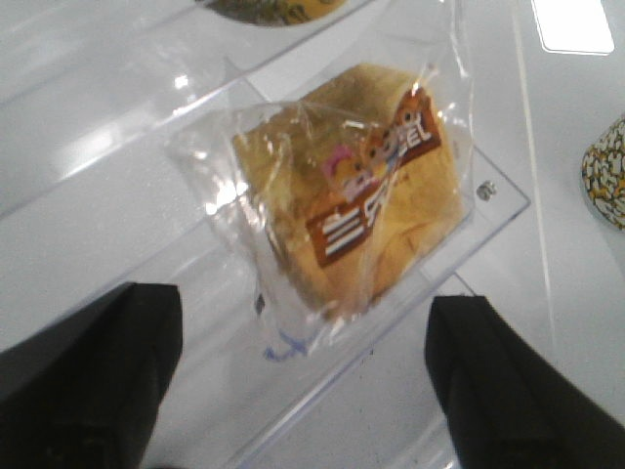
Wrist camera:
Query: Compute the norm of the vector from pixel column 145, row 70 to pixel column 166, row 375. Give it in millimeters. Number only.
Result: 325
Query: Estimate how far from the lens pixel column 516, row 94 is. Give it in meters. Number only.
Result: 0.397
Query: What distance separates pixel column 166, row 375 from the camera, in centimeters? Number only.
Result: 10.0
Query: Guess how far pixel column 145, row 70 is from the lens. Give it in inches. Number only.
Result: 14.7
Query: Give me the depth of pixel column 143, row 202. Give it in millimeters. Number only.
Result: 328
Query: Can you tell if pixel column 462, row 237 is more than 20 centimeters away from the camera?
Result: Yes.
